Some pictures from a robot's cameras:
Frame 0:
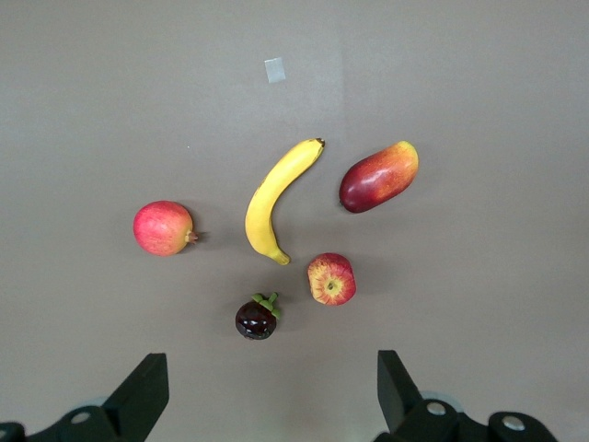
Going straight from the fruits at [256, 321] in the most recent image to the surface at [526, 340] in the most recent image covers 43 centimetres.
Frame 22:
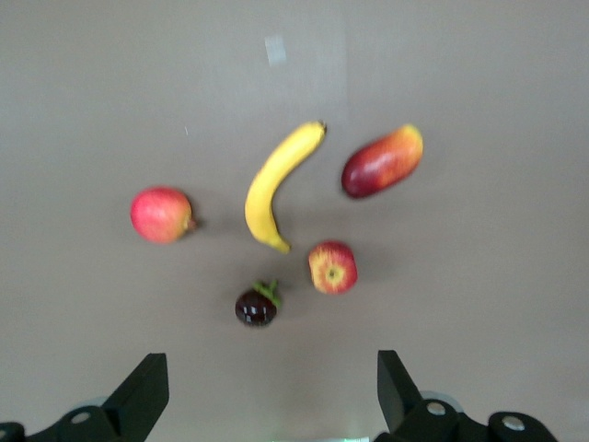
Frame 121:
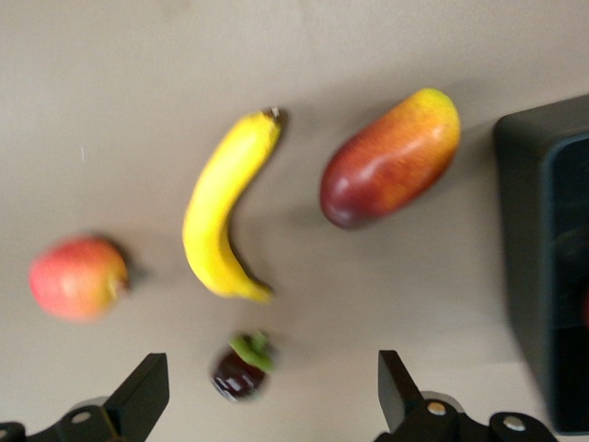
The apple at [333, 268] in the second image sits 48 centimetres from the camera.
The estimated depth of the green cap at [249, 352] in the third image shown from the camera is 38 centimetres.
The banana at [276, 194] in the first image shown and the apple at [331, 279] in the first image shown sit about 14 centimetres from each other.
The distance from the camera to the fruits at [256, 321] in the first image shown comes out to 52 centimetres.
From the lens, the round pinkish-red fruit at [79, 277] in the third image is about 32 centimetres away.
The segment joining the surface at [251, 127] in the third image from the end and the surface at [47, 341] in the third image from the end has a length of 49 centimetres.
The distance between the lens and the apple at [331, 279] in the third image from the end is 49 centimetres.
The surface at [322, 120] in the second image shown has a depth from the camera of 49 centimetres.
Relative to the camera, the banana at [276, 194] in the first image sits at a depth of 49 centimetres.
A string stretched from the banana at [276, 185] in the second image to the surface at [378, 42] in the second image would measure 23 centimetres.
